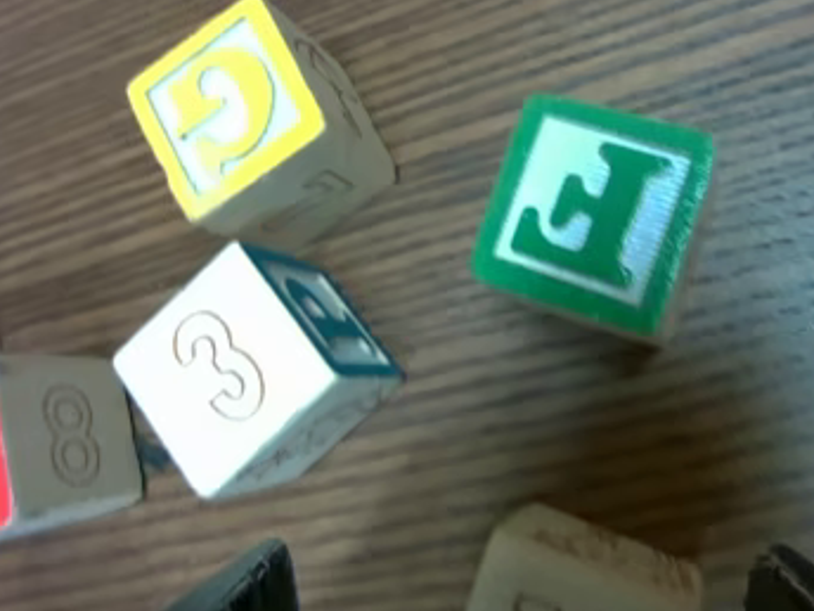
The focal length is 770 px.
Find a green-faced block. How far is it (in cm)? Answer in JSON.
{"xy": [588, 226], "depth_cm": 11.0}
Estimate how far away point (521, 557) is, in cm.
10.7
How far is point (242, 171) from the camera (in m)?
0.13
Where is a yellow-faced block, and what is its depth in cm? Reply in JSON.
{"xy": [273, 157], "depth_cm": 12.5}
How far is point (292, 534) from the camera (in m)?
0.15
